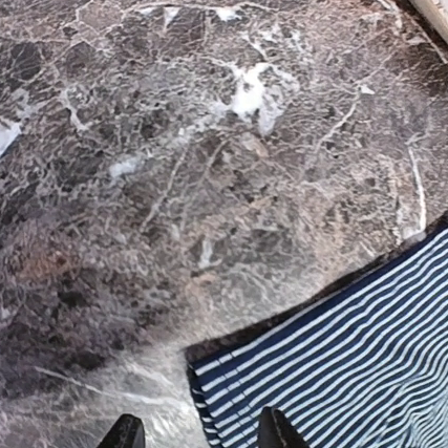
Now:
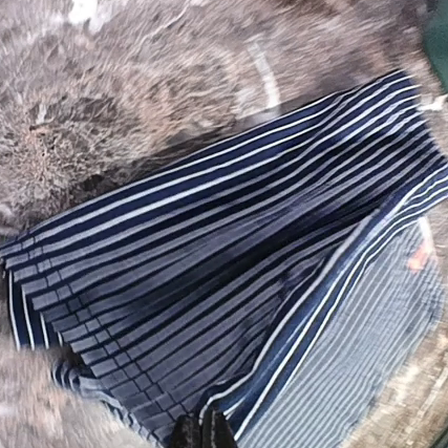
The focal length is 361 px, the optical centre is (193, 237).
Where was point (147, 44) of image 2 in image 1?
[323, 151]
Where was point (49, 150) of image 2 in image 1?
[216, 303]
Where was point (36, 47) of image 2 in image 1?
[192, 149]
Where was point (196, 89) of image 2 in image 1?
[366, 211]
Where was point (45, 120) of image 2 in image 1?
[211, 262]
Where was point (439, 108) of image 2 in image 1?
out of view
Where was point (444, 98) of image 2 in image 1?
out of view
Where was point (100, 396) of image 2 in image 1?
out of view
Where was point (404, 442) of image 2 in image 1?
out of view
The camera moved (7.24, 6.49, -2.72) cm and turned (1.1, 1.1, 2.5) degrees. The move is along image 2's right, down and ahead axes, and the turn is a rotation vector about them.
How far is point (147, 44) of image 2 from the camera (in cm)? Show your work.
Same point in image 1: (323, 151)
Lens distortion: too large to triangulate
Depth by eye ≈ 16.7 cm
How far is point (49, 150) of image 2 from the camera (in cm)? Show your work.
Same point in image 1: (216, 303)
Lens distortion: too large to triangulate
Depth by eye ≈ 15.3 cm
